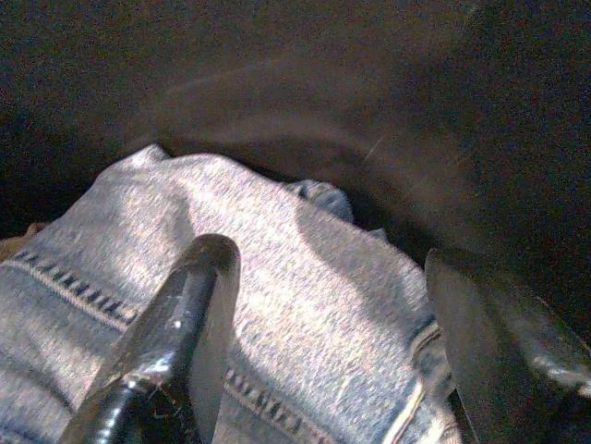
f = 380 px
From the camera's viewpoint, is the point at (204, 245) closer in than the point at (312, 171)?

yep

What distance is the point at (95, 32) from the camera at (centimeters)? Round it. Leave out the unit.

15

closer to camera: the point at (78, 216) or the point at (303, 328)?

point at (303, 328)

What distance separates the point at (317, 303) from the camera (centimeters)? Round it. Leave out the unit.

17

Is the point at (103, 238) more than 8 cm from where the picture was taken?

yep

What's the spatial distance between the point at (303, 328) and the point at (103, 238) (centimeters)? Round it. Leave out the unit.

11

